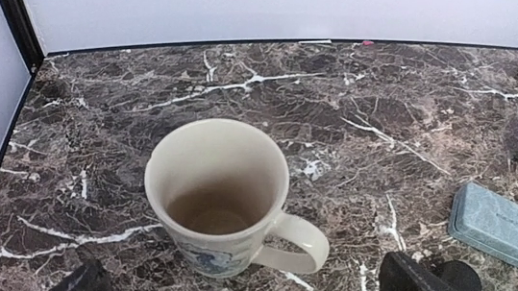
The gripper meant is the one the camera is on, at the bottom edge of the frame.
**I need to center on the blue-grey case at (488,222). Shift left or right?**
Right

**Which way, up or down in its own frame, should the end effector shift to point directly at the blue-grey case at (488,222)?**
Down

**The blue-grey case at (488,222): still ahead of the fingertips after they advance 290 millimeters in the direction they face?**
No

